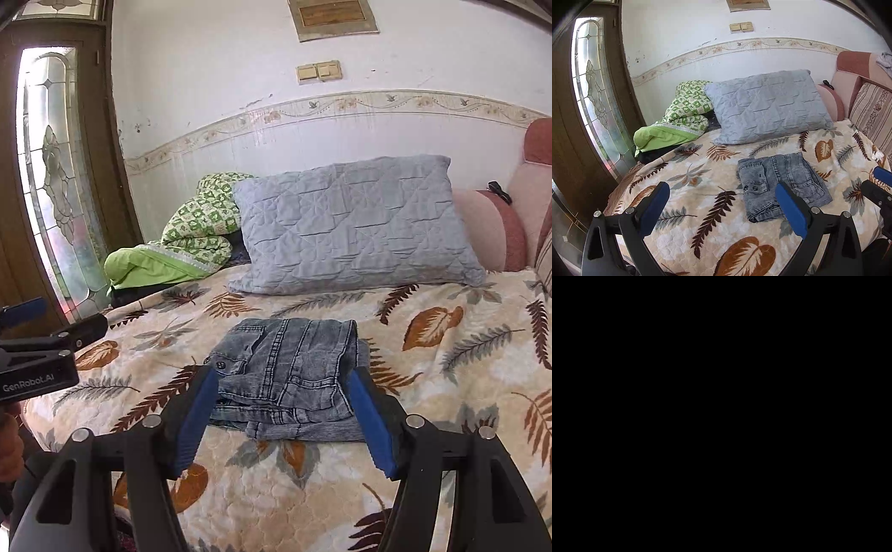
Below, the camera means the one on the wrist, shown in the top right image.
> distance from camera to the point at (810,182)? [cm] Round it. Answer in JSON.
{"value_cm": 28}
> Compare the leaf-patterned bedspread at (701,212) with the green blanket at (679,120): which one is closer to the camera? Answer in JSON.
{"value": "leaf-patterned bedspread"}
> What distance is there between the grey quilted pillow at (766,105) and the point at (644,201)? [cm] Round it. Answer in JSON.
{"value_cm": 62}
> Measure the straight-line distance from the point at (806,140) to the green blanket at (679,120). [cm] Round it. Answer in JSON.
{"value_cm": 65}
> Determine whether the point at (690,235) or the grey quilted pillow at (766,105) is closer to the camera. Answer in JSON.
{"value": "point at (690,235)"}
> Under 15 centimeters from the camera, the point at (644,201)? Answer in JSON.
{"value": true}
